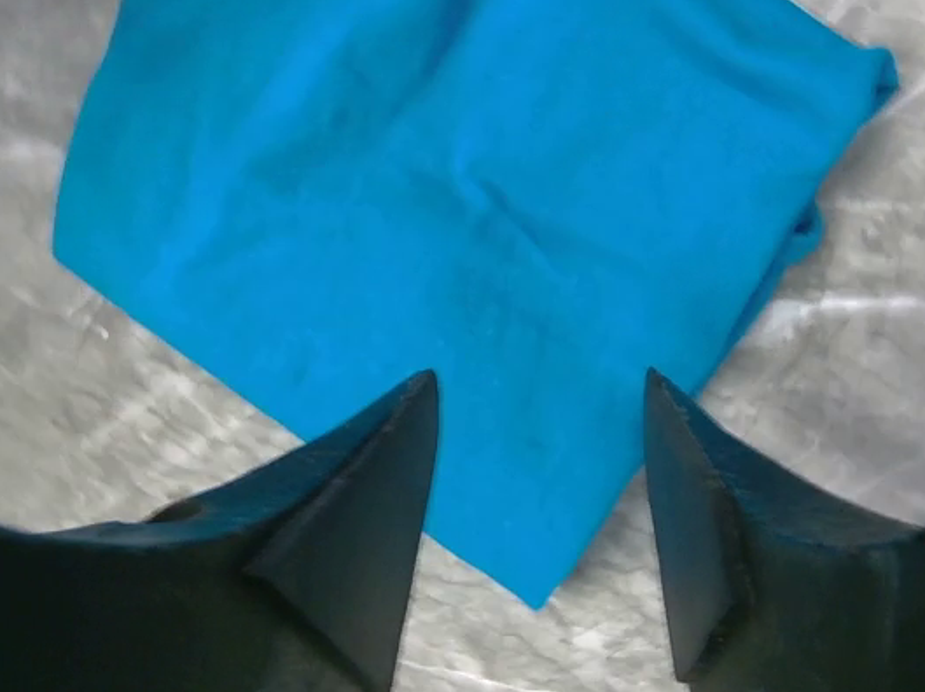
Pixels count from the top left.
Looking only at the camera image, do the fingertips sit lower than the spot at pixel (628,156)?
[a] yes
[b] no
a
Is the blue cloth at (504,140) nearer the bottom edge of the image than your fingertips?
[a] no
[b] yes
a
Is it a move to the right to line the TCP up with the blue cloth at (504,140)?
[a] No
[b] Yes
a
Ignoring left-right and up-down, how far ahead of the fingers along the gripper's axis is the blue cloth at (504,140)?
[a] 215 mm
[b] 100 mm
b
